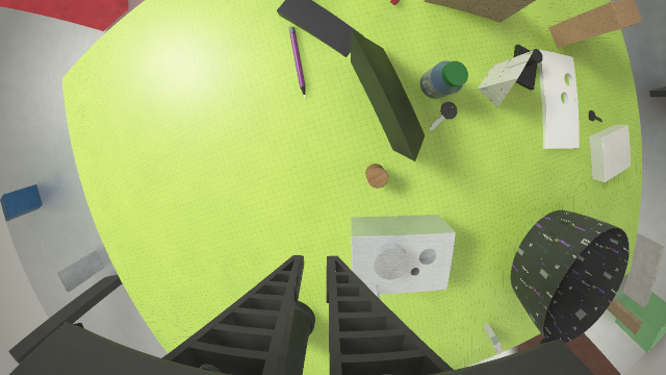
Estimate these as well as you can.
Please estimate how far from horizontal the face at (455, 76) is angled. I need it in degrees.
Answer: 1°
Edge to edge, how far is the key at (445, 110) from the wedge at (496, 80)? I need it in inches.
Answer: 2.0 inches
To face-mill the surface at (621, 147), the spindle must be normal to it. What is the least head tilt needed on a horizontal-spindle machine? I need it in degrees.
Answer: 90°
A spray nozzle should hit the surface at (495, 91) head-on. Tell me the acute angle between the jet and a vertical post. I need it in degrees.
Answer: 90°
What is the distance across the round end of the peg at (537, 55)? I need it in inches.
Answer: 0.9 inches
